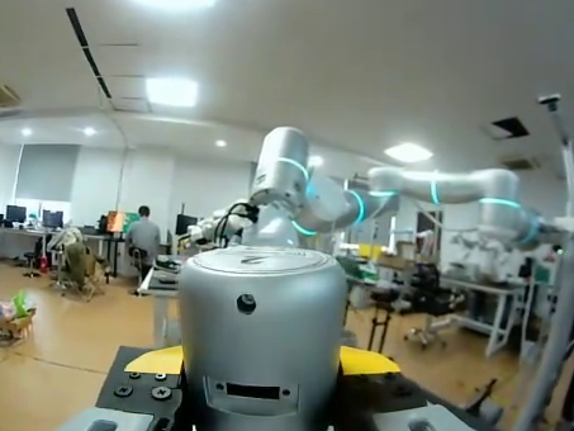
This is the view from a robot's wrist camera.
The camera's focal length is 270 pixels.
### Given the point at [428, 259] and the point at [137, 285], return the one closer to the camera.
point at [137, 285]

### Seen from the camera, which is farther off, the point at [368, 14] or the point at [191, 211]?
point at [191, 211]

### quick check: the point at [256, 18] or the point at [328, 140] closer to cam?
point at [256, 18]

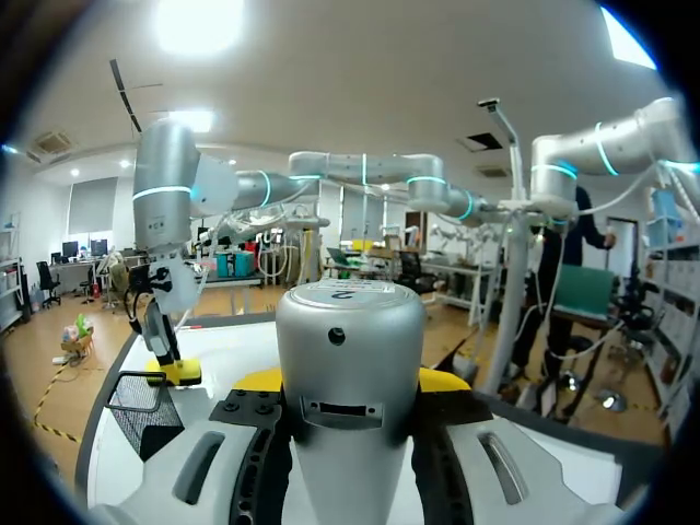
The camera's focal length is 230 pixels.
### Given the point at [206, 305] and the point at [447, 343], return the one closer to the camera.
point at [447, 343]

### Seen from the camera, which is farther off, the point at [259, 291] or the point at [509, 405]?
point at [259, 291]

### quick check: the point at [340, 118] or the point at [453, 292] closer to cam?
point at [340, 118]

